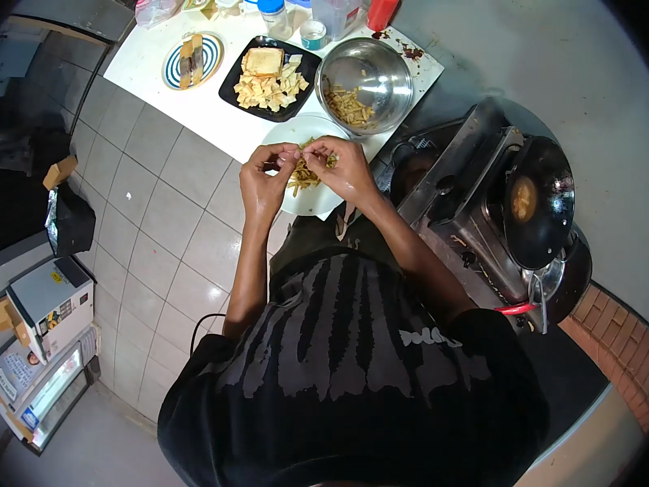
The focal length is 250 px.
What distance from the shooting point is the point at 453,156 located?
609 mm

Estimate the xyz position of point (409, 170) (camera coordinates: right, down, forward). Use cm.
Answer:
(43.5, -36.9, 118.1)

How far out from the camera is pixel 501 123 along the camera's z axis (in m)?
0.523

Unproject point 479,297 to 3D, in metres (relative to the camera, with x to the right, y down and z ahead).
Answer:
(0.532, 0.180, 0.721)

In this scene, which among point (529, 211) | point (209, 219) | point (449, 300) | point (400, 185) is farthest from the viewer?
point (209, 219)

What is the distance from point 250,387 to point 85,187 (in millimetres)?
2192

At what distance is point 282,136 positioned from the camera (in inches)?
23.20

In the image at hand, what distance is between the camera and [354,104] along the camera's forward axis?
0.513m

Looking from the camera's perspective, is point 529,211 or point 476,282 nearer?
point 529,211

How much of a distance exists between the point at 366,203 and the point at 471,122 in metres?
0.516

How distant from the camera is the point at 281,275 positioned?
1.831 ft

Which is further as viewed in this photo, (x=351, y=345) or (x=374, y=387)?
(x=351, y=345)

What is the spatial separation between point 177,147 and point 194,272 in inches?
32.30

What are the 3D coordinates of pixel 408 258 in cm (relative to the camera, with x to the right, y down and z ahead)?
(12.8, 2.2, 36.7)

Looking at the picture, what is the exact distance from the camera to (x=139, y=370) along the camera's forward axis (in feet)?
5.886

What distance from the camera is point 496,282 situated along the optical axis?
0.615 m

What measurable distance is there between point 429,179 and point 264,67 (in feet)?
1.709

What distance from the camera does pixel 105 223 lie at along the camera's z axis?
4.526ft

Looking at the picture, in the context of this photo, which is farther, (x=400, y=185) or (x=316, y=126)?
(x=400, y=185)

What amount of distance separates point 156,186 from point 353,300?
62.09 inches

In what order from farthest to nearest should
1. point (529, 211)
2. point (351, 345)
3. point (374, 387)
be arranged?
point (529, 211), point (351, 345), point (374, 387)

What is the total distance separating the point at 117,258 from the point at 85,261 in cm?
48.8

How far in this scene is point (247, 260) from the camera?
378mm
